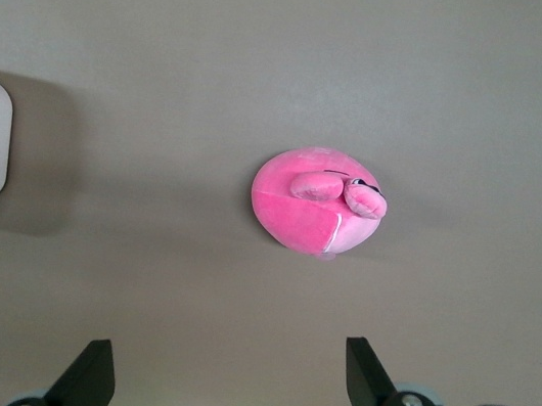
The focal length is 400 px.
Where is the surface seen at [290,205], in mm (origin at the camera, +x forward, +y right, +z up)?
(520, 25, -3)

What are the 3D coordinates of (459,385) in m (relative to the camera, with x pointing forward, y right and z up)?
(0.698, 0.328, -0.318)

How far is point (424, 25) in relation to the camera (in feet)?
1.98

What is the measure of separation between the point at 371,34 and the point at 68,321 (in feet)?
2.28

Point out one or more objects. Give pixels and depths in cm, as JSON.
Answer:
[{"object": "toy", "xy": [315, 199], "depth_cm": 48.0}]

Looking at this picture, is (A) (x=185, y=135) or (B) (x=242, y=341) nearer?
(A) (x=185, y=135)

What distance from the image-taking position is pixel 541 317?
2.226 ft

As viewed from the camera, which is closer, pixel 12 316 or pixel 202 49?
pixel 202 49

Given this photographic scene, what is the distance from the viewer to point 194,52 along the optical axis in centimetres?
60.8

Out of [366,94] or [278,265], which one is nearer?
[366,94]

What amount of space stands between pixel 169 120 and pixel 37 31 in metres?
0.25

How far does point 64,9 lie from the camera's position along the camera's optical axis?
59.6 centimetres

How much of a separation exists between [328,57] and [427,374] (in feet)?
1.84

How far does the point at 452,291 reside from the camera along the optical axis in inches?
26.43

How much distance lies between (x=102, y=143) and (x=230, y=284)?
1.028 ft

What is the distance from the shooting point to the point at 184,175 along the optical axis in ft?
2.10

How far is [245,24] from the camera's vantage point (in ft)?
1.97

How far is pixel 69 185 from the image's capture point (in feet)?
2.10
